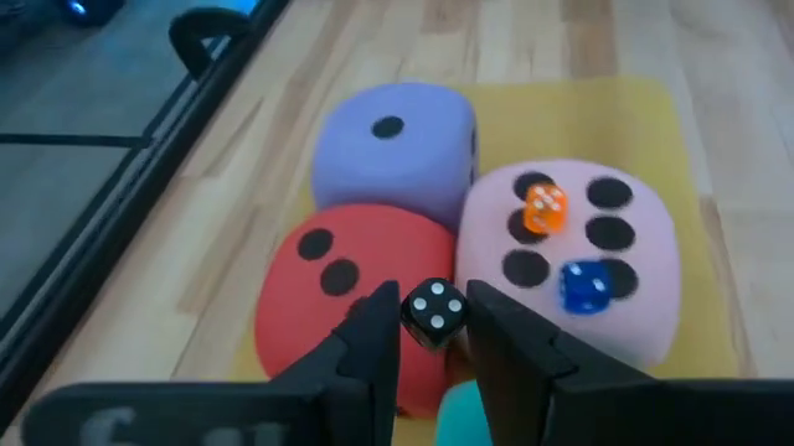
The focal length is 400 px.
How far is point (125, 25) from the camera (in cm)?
264.4
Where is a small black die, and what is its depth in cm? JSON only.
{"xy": [434, 309], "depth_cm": 10.1}
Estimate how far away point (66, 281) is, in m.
0.28
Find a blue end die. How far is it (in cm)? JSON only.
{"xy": [586, 286], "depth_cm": 12.8}
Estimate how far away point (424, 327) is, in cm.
9.9
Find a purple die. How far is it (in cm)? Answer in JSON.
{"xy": [395, 153], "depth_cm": 19.6}
